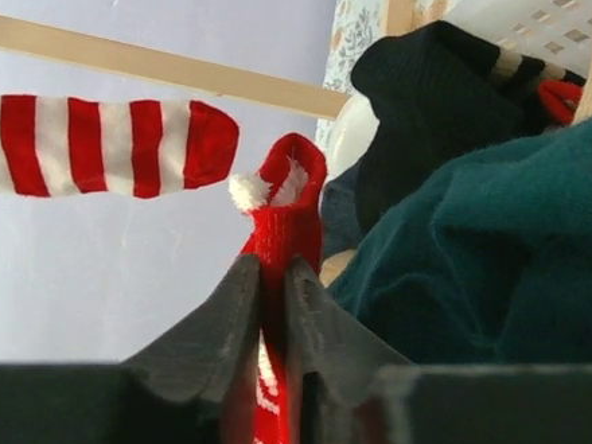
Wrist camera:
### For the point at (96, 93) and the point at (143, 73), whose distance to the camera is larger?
the point at (96, 93)

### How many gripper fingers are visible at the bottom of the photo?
Two gripper fingers.

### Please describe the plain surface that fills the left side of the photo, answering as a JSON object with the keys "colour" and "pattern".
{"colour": "pale grey", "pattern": "none"}

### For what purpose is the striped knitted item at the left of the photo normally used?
It is normally worn on the foot to keep it warm and comfortable.

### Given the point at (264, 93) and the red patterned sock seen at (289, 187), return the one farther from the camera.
the point at (264, 93)

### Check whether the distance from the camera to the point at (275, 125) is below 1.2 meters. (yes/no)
yes

